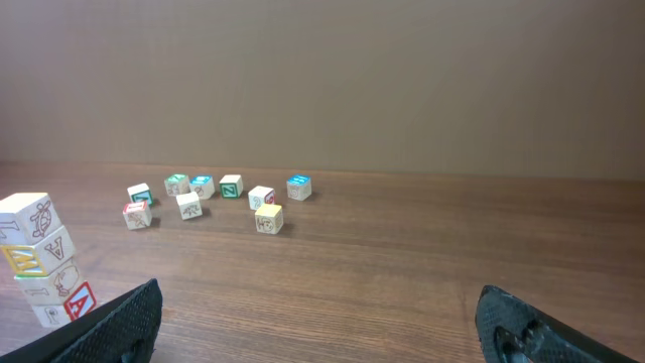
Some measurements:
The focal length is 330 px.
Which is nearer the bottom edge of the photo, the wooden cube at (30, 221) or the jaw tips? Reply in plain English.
The jaw tips are nearer the bottom of the photo than the wooden cube at (30, 221).
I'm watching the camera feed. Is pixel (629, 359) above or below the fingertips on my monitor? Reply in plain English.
Pixel (629, 359) appears below the fingertips in the image.
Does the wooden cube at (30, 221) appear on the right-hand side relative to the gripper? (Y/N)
N
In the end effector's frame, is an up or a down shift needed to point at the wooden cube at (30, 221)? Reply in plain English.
To aim directly at the wooden cube at (30, 221), the end effector must shift, in its own frame, down.
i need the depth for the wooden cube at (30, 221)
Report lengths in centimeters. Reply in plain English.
The wooden cube at (30, 221) has a depth from the camera of 24.8 centimetres.
